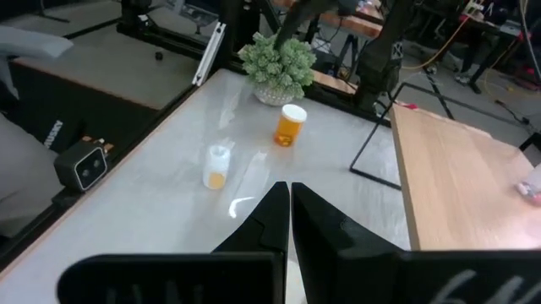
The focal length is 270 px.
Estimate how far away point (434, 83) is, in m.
3.433
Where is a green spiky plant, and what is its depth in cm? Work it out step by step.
Position in the image: (276, 68)
Edges: (240, 53), (312, 73)
Size in the image = sqrt((312 - 240)^2 + (73 - 53)^2) = 75 px
True size ≈ 14.9 cm
Distance from the camera = focal length * true size / size in the image = 270 * 14.9 / 75 = 53.6 cm
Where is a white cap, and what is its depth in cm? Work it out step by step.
Position in the image: (293, 112)
Edges: (281, 113), (306, 113)
Size in the image = 306 - 281 = 25 px
True size ≈ 4.6 cm
Distance from the camera = focal length * true size / size in the image = 270 * 4.6 / 25 = 49.7 cm
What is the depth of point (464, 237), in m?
0.232
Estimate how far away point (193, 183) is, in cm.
39.2
